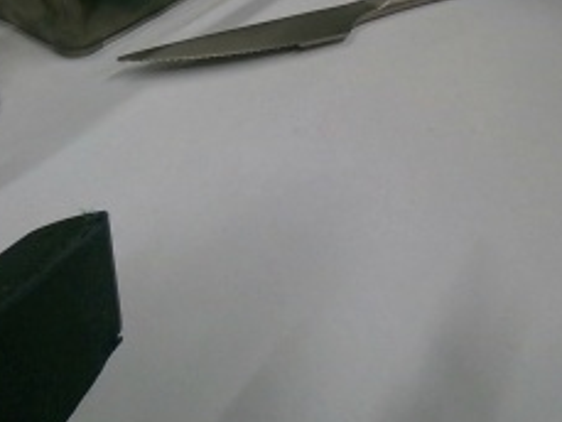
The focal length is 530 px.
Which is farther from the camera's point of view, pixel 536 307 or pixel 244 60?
pixel 244 60

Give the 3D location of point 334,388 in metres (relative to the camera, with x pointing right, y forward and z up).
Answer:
(0.014, 0.136, -0.045)

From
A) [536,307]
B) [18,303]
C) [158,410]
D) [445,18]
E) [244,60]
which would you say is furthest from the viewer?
[445,18]

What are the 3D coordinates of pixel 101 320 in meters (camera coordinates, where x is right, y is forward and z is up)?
(-0.027, 0.085, -0.017)

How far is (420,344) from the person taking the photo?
0.475ft

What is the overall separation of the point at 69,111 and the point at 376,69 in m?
0.121

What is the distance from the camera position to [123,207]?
0.170m

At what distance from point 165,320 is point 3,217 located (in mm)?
61

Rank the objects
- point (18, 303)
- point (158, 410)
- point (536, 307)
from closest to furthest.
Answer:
point (18, 303)
point (158, 410)
point (536, 307)

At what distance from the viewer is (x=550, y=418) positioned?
13.3 cm

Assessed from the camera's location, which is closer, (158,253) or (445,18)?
(158,253)

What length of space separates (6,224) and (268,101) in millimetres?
98

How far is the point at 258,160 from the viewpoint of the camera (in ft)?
0.609

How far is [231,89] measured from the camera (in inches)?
8.23

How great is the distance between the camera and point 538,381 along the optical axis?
0.457ft

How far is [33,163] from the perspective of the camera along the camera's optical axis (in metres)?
0.179

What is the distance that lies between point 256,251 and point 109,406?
57 mm

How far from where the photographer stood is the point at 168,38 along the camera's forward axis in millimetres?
228

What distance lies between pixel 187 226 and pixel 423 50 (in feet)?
0.458

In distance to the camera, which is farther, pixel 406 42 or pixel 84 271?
pixel 406 42

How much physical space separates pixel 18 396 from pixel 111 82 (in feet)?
0.522

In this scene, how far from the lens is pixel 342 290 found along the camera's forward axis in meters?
0.154

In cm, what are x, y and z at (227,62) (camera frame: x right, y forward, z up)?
(-2.2, 21.9, 6.1)
